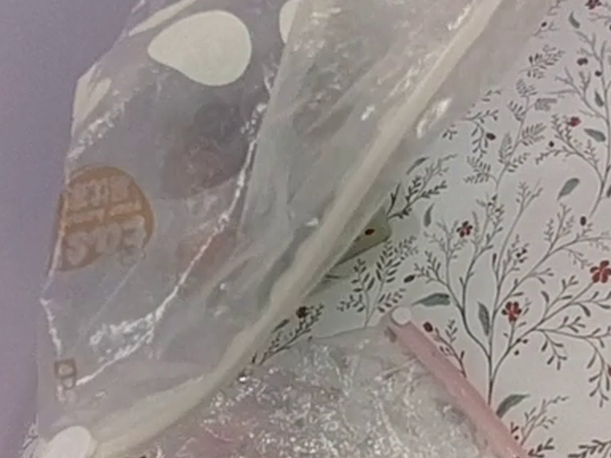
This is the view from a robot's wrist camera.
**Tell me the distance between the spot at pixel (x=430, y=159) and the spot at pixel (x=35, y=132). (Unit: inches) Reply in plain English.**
The distance of the spot at pixel (x=430, y=159) from the spot at pixel (x=35, y=132) is about 19.1 inches.

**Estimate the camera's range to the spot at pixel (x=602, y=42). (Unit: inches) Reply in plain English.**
From where the picture was taken, the spot at pixel (x=602, y=42) is about 18.4 inches away.

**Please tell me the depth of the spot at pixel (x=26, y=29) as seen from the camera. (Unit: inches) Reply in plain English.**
The spot at pixel (x=26, y=29) sits 23.9 inches from the camera.

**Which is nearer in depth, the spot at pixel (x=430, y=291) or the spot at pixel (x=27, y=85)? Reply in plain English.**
From the camera's viewpoint, the closer of the spot at pixel (x=430, y=291) and the spot at pixel (x=27, y=85) is the spot at pixel (x=430, y=291).

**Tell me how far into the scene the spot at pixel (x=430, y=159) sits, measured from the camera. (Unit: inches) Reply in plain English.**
By my estimate, the spot at pixel (x=430, y=159) is 19.8 inches from the camera.

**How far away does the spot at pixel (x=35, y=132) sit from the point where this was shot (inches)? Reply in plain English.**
Looking through the camera, the spot at pixel (x=35, y=132) is about 24.8 inches away.

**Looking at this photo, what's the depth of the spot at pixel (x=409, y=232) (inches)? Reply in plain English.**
Relative to the camera, the spot at pixel (x=409, y=232) sits at a depth of 18.5 inches.

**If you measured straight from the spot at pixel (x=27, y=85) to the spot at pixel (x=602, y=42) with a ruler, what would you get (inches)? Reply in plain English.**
The distance separating the spot at pixel (x=27, y=85) and the spot at pixel (x=602, y=42) is roughly 26.4 inches.

